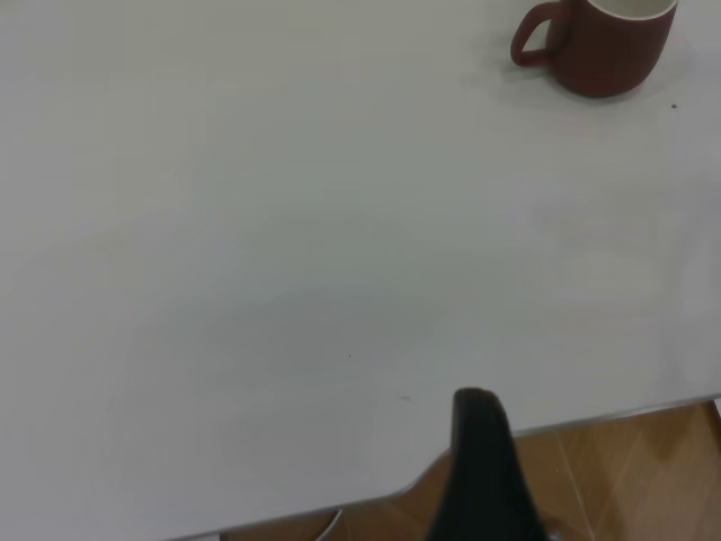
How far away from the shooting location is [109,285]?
0.518 meters

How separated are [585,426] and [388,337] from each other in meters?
0.149

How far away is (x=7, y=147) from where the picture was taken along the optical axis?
0.571 m

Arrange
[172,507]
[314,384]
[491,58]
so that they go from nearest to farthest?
[172,507], [314,384], [491,58]

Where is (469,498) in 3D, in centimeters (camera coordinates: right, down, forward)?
(1.3, 2.9, 9.0)

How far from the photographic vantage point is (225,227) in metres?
0.539

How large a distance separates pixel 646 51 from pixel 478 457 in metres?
0.527

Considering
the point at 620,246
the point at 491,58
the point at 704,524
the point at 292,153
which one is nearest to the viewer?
the point at 620,246

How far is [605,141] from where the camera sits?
573 millimetres

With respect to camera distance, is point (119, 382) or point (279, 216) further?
point (279, 216)

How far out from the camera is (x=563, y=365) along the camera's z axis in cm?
49.2

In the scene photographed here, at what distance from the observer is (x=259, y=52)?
0.614 meters

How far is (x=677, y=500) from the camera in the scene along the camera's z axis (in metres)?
1.371

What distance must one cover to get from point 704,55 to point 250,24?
0.402 m

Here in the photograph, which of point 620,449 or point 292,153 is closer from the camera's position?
point 292,153

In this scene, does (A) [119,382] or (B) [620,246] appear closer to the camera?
(A) [119,382]

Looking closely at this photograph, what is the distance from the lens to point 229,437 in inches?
18.53

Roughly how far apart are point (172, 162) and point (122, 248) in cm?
8.4

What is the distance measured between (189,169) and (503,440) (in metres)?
0.498

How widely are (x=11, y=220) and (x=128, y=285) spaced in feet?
0.371

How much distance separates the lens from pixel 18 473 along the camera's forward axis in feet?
1.512

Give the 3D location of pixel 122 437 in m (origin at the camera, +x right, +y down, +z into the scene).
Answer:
(-0.167, 0.108, 0.471)

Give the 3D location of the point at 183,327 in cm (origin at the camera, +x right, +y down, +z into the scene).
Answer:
(-13.5, 3.6, 50.4)
